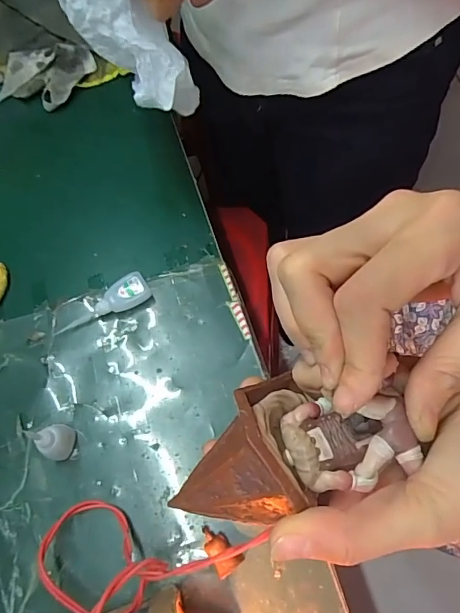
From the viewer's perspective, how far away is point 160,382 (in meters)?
0.501

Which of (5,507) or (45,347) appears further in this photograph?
(45,347)

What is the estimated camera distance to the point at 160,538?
438 mm

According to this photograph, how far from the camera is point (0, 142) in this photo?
2.010 ft

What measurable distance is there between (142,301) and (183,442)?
6.70 inches

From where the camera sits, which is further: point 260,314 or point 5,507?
point 260,314

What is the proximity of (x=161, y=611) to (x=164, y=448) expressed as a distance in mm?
156

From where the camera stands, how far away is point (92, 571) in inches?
16.51

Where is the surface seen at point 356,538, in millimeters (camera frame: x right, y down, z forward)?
(43, 80, 146)

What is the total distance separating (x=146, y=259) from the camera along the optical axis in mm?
558

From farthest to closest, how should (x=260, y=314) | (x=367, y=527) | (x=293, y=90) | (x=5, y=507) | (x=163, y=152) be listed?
1. (x=260, y=314)
2. (x=163, y=152)
3. (x=293, y=90)
4. (x=5, y=507)
5. (x=367, y=527)

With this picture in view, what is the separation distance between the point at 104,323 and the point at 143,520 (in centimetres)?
22.0

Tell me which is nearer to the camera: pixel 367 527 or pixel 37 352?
pixel 367 527

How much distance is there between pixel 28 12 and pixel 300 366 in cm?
73.4

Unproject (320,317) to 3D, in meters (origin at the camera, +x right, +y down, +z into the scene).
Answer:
(0.033, 0.005, 0.163)

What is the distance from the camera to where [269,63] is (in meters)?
0.484

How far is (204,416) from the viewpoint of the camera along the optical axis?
19.08 inches

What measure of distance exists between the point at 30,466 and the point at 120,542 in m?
0.124

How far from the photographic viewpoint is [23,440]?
47.1 centimetres

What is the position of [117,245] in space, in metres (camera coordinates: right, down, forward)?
(-0.140, -0.071, 0.566)

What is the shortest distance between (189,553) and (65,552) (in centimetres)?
12.4

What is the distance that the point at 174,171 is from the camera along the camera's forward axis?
608 mm

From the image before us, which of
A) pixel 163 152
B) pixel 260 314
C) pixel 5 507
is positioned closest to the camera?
pixel 5 507
